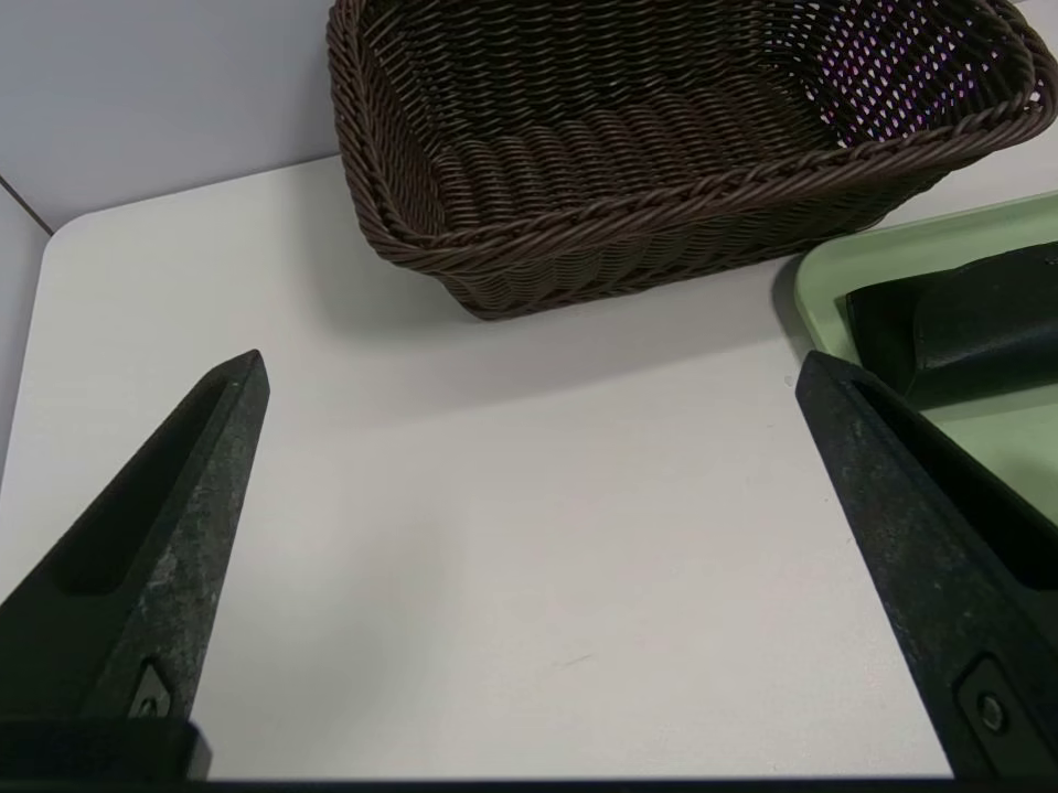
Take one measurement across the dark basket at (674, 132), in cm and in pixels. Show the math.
Physical size ≈ 26.9 cm
Edge pixels: (342, 160), (978, 160)
Size in the image = 978 - 342 = 636 px
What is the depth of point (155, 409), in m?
0.392
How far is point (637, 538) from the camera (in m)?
0.319
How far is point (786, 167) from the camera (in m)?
0.286
